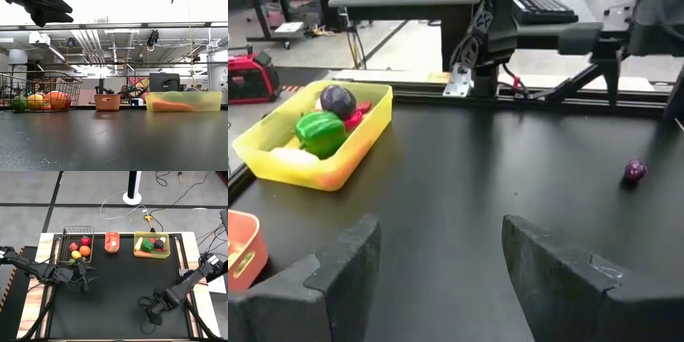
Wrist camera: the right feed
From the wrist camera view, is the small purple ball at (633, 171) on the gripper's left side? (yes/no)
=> no
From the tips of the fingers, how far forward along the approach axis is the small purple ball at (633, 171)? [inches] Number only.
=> 12
